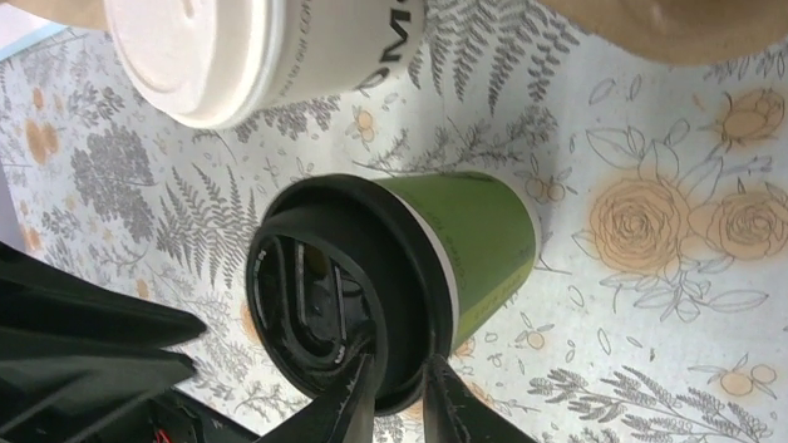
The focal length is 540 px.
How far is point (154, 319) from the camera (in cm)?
22.3
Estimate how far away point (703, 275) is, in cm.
22.0
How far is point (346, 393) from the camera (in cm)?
11.2
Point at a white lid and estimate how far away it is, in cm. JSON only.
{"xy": [193, 32], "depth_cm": 18.5}
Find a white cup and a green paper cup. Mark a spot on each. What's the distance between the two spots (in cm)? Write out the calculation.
White cup: pixel (230, 48), depth ≈ 17.6 cm
Green paper cup: pixel (389, 260), depth ≈ 16.7 cm
Gap across the image ≈ 8.7 cm
Depth gap = 17.6 − 16.7 = 0.9 cm
Straight-line distance = √(gap across the image² + depth gap²) = √(8.7² + 0.9²) = 8.7 cm
